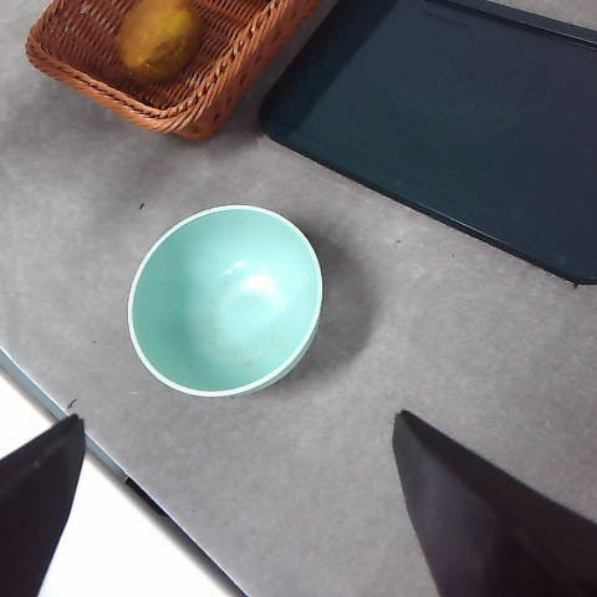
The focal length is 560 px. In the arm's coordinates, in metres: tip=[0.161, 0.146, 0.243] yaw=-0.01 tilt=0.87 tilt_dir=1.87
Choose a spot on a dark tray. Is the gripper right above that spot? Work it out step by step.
Dark tray: pixel (479, 111)
Where the gripper would land: (371, 512)
Offset right in the picture ≈ 0.098 m
Offset up in the picture ≈ 0.249 m
Picture right, in the arm's axes = (cos(yaw), sin(yaw)) = (cos(-0.01), sin(-0.01)) = (1.000, -0.010)
Picture up, in the arm's axes = (-sin(yaw), cos(yaw)) = (0.010, 1.000)
Move = offset right · picture right + offset up · picture up = 0.098 · (1.000, -0.010) + 0.249 · (0.010, 1.000) = (0.100, 0.248) m
Target = tip + move = (0.161, 0.146) + (0.100, 0.248) = (0.261, 0.394) m
Length of the move = √(0.100² + 0.248²) = 0.267 m
Lined up (within 0.02 m)? 0.267 ≥ 0.02, so no
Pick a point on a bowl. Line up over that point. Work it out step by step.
Bowl: pixel (226, 289)
Where the gripper would land: (371, 512)
Offset right in the picture ≈ -0.081 m
Offset up in the picture ≈ 0.144 m
Picture right, in the arm's axes = (cos(yaw), sin(yaw)) = (cos(-0.01), sin(-0.01)) = (1.000, -0.010)
Picture up, in the arm's axes = (-sin(yaw), cos(yaw)) = (0.010, 1.000)
Move = offset right · picture right + offset up · picture up = -0.081 · (1.000, -0.010) + 0.144 · (0.010, 1.000) = (-0.080, 0.145) m
Target = tip + move = (0.161, 0.146) + (-0.080, 0.145) = (0.081, 0.291) m
Length of the move = √((-0.080)² + 0.145²) = 0.166 m
Lined up to begin with (within 0.02 m)? 0.166 ≥ 0.02, so no
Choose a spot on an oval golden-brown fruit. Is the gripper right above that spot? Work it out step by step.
Oval golden-brown fruit: pixel (158, 37)
Where the gripper would land: (371, 512)
Offset right in the picture ≈ -0.117 m
Offset up in the picture ≈ 0.334 m
Picture right, in the arm's axes = (cos(yaw), sin(yaw)) = (cos(-0.01), sin(-0.01)) = (1.000, -0.010)
Picture up, in the arm's axes = (-sin(yaw), cos(yaw)) = (0.010, 1.000)
Move = offset right · picture right + offset up · picture up = -0.117 · (1.000, -0.010) + 0.334 · (0.010, 1.000) = (-0.114, 0.335) m
Target = tip + move = (0.161, 0.146) + (-0.114, 0.335) = (0.047, 0.481) m
Length of the move = √((-0.114)² + 0.335²) = 0.354 m
Lined up (within 0.02 m)? 0.354 ≥ 0.02, so no
